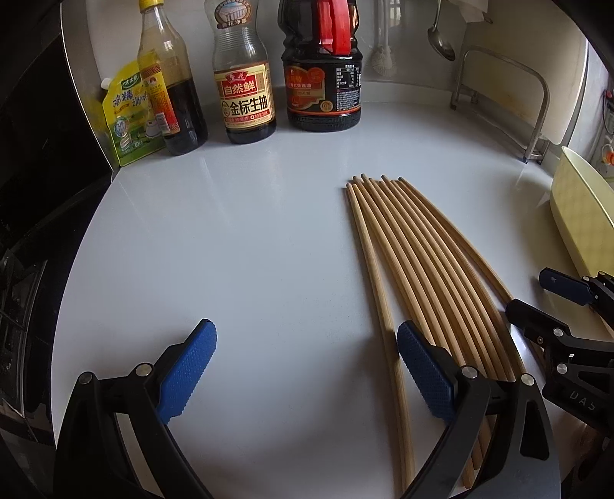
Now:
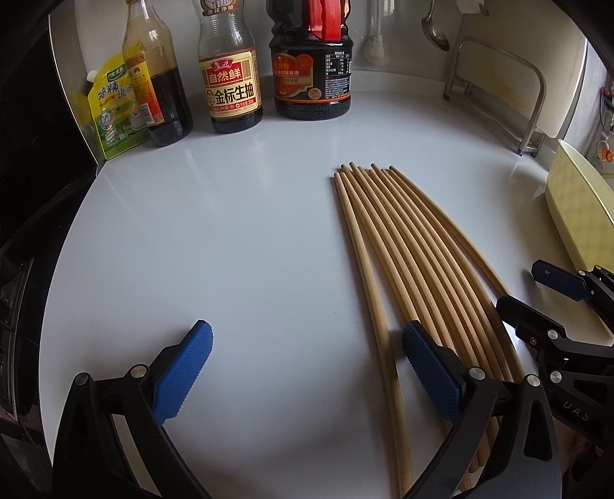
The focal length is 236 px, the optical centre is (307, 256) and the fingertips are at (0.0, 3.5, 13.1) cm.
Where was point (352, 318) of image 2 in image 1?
[361, 322]
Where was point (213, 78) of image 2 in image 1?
[228, 90]
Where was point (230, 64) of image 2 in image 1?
[245, 76]
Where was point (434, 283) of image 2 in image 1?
[441, 289]
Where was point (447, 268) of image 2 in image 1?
[453, 275]
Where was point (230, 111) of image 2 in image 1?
[244, 122]
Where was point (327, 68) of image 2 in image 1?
[338, 81]
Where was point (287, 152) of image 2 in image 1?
[300, 163]
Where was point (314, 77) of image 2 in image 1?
[326, 90]
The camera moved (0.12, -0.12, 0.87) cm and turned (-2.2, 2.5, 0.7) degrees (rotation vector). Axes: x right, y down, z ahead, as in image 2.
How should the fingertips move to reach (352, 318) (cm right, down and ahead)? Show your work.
Match in image 1: (361, 322)
Lens distortion: small
Corrected for the turn = (361, 322) rotated by (2.2, -2.5, -0.7) degrees = (351, 311)
Shift in y = 311 - 318 = -7 px, too small to triangulate
Depth ≈ 12.2 cm
Right of the camera ≈ 2.5 cm
Down from the camera ≈ 3.4 cm
From the fingertips = (right, down, depth) - fingertips = (2.5, 3.4, 12.2) - (0.0, 3.5, 13.1) = (2.5, -0.1, -0.9) cm
Would the fingertips close on that exact spot? maybe
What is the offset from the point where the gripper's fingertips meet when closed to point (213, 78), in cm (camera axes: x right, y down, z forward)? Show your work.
Match in image 1: (228, 90)
Lens distortion: too large to triangulate
Depth ≈ 18.2 cm
Right of the camera ≈ -9.9 cm
Down from the camera ≈ -18.9 cm
From the fingertips = (right, down, depth) - fingertips = (-9.9, -18.9, 18.2) - (0.0, 3.5, 13.1) = (-9.9, -22.4, 5.1) cm
Would the fingertips close on that exact spot? no
